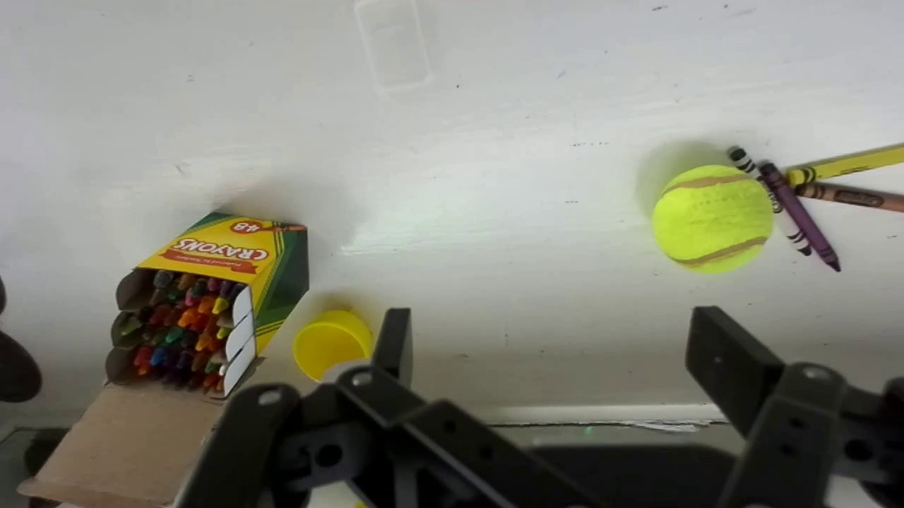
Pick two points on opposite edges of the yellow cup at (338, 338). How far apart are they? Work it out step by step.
Physical size ~ 6.1 cm
Endpoints: (294, 357), (368, 326)
Size in the image = sqrt((368 - 294)**2 + (357 - 326)**2) = 80 px
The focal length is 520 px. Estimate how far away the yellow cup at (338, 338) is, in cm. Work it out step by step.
Distance from the camera = focal length * physical size / size in the image = 520 * 6.1 / 80 = 39.6 cm
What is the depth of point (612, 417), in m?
0.43
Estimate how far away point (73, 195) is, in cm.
39.6
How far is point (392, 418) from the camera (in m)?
0.10
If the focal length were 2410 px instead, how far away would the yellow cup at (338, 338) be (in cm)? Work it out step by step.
Distance from the camera = focal length * physical size / size in the image = 2410 * 6.1 / 80 = 183.8 cm
